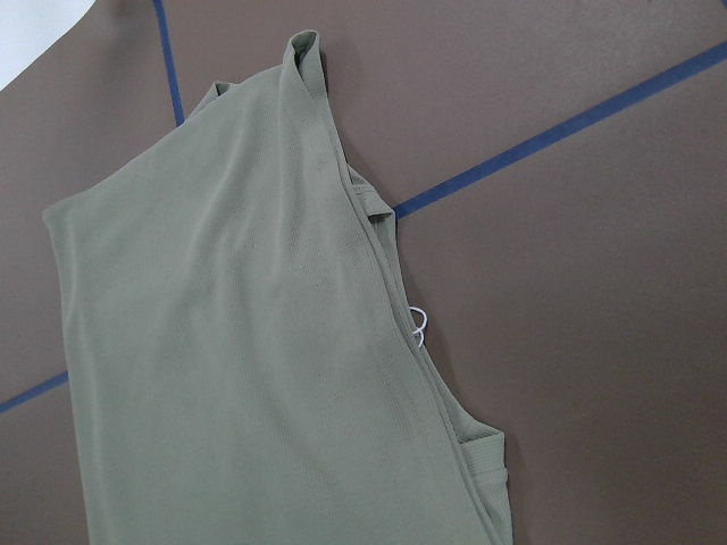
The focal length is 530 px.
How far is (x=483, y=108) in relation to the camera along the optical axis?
34.9 cm

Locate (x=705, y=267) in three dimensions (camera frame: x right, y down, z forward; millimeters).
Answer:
(178, -2, 273)

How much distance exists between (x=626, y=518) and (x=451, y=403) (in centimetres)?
10.7

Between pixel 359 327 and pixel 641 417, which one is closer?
pixel 641 417

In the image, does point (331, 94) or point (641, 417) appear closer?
point (641, 417)

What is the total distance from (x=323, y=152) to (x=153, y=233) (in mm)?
184

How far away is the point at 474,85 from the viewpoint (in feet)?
1.167

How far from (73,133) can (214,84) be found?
20.6cm

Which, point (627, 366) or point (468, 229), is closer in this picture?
point (627, 366)

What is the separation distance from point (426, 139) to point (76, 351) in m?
0.371

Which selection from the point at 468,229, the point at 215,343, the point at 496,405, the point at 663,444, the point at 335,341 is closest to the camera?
the point at 663,444

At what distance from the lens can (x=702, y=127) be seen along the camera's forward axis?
286 millimetres

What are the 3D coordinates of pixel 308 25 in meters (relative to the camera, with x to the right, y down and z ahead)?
(-0.047, -0.205, 0.439)

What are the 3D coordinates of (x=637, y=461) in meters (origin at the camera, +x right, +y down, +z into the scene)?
(0.141, 0.098, 0.270)

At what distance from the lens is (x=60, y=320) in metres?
0.514

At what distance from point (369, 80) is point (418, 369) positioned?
0.220 meters

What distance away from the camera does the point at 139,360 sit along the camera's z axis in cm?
44.5

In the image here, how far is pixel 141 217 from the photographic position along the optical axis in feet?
1.594

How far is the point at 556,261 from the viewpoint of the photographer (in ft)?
1.012

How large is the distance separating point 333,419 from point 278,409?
45 millimetres

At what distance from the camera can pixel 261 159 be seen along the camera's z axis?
0.430 m

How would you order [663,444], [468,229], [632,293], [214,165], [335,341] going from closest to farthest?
[663,444]
[632,293]
[468,229]
[335,341]
[214,165]

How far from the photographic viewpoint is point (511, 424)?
0.992 feet
